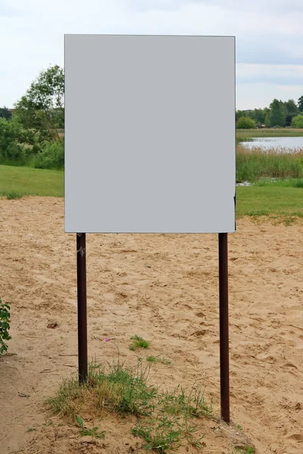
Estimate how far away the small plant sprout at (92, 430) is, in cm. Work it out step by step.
Edge pixels: (75, 419), (104, 437)
True size ≈ 17.2 cm
Size in the image = √((104 − 75)² + (437 − 419)²) = 34 px
Focal length ≈ 630 px
Distance = focal length × true size / size in the image = 630 × 17.2 / 34 = 318.7 cm
